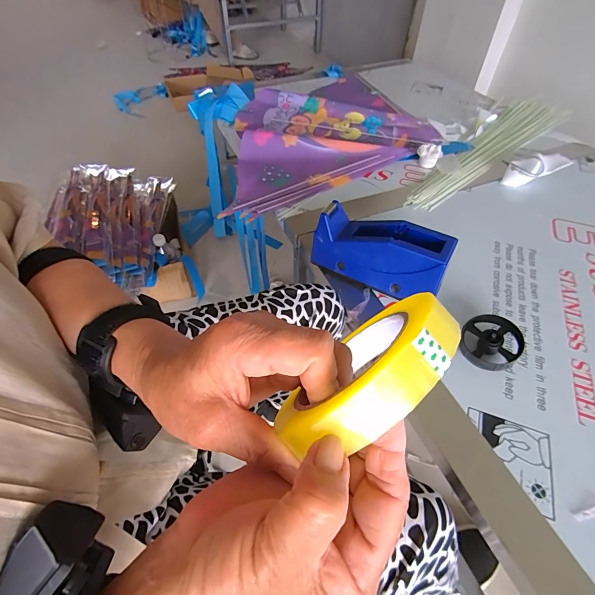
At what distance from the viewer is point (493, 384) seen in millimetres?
457

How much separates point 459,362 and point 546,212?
43.0 centimetres

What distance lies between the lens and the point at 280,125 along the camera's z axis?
92.4 cm

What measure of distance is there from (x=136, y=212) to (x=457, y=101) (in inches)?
39.34

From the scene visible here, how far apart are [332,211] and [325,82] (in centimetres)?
79.9

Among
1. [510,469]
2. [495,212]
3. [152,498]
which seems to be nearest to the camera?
[152,498]

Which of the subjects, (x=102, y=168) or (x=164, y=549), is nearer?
(x=164, y=549)

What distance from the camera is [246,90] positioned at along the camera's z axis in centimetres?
102.0

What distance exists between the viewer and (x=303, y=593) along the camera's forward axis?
0.136 metres

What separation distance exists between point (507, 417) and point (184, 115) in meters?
2.214

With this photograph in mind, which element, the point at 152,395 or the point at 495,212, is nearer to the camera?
the point at 152,395

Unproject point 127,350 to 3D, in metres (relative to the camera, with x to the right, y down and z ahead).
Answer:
(-0.105, 0.032, 0.215)

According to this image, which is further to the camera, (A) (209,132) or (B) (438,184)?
(A) (209,132)

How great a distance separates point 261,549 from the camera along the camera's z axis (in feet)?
0.424

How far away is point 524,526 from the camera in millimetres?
355

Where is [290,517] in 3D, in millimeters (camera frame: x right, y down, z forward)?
(-3, 79, 127)

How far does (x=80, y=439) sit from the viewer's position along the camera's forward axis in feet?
0.674

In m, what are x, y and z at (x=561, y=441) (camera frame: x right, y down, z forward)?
(0.303, 0.166, 0.409)

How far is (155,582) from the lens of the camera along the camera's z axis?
0.488ft

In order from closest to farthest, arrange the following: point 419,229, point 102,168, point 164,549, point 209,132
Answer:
point 164,549
point 419,229
point 209,132
point 102,168

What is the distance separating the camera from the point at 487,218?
26.42 inches

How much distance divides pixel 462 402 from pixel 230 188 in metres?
1.086

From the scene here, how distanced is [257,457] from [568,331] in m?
0.530
